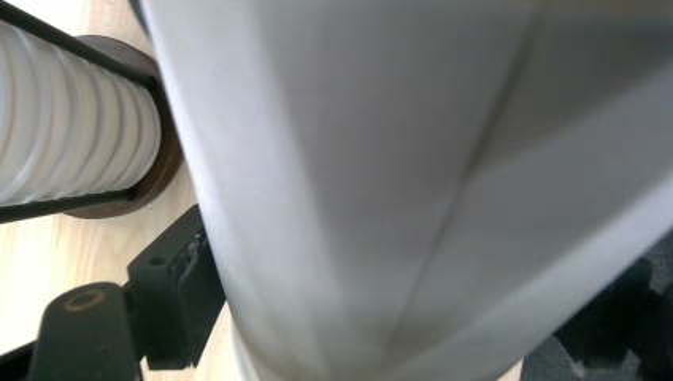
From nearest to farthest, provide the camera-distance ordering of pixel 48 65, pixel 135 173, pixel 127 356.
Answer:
pixel 127 356, pixel 48 65, pixel 135 173

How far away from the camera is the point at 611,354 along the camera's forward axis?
61mm

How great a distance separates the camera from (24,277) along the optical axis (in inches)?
8.36

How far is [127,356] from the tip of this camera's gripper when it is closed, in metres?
0.08

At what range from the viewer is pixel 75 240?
0.21m

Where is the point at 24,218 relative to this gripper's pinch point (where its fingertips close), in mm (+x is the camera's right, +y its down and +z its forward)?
(-134, 5, 23)

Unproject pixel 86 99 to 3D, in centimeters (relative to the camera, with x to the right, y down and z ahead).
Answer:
(-10.5, -3.8, 14.4)

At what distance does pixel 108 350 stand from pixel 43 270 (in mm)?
220

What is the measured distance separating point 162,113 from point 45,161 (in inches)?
2.78

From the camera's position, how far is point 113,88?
160 mm

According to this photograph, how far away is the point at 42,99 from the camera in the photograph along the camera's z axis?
0.12 meters

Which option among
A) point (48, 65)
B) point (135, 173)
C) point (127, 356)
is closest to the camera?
point (127, 356)

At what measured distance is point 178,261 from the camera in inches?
2.62

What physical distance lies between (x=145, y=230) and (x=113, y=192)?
3.6 centimetres

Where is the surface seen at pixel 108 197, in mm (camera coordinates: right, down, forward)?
(-117, 4, 177)

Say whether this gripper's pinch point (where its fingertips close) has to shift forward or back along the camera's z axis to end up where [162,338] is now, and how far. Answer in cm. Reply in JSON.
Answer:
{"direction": "back", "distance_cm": 4.4}

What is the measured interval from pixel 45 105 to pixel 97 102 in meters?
0.03

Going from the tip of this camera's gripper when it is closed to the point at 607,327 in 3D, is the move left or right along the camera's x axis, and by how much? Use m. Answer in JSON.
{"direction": "right", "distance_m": 0.037}

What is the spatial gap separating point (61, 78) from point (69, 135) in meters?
0.02

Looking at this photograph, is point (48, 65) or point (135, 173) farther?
point (135, 173)

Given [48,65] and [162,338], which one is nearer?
[162,338]

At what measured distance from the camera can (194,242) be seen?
7.2cm

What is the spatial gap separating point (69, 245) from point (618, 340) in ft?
0.86

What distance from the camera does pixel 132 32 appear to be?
207 mm

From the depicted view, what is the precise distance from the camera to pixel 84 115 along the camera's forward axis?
0.470ft

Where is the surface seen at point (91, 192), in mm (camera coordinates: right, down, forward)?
(-120, 1, 167)
